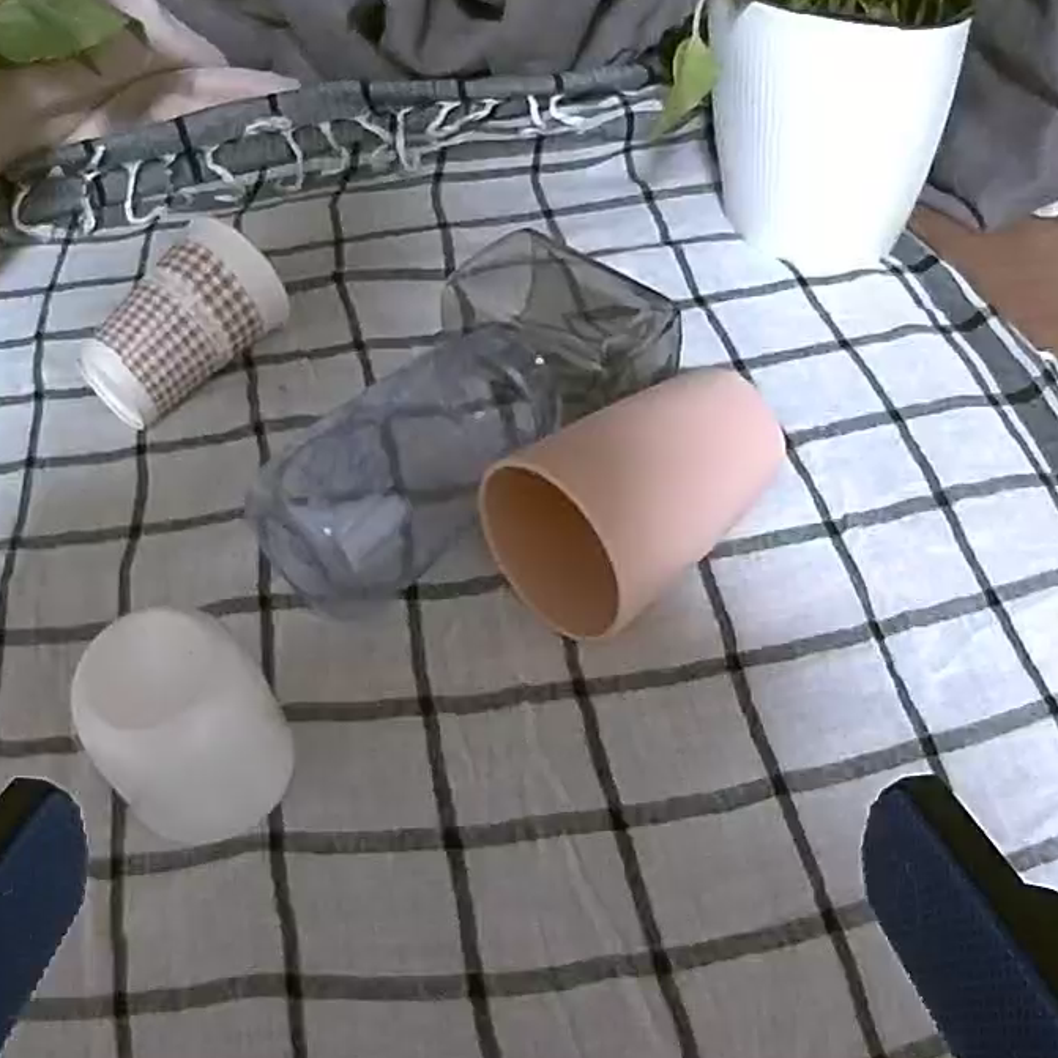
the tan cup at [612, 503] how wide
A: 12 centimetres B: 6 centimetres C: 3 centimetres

B

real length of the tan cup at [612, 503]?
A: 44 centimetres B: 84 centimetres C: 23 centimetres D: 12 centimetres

D

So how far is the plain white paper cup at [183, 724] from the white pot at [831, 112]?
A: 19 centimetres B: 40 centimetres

B

